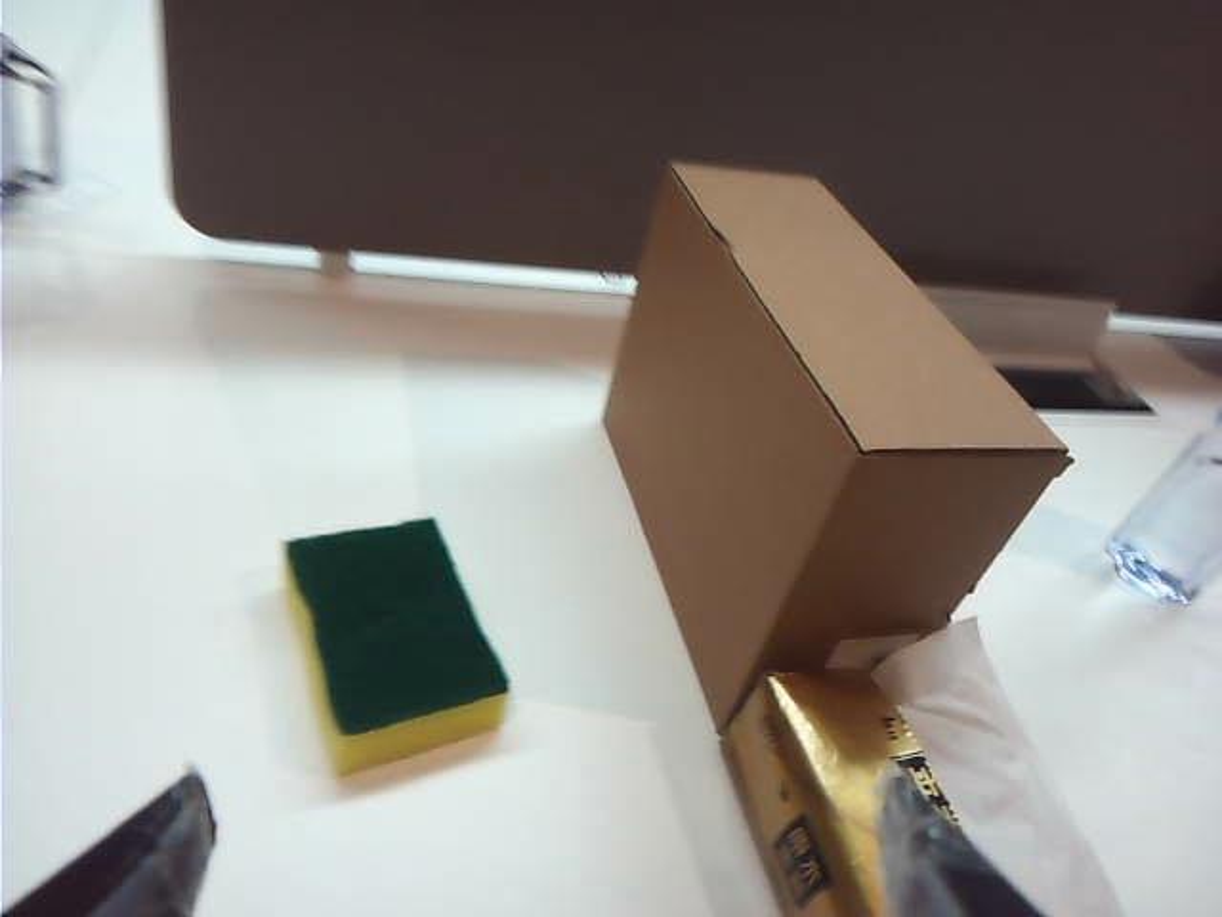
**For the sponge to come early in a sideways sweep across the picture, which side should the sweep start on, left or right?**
Left.

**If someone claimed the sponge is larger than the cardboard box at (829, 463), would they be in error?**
Yes.

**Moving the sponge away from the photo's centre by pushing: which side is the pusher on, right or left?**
Right.

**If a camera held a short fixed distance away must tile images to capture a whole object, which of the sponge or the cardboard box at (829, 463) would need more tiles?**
The cardboard box.

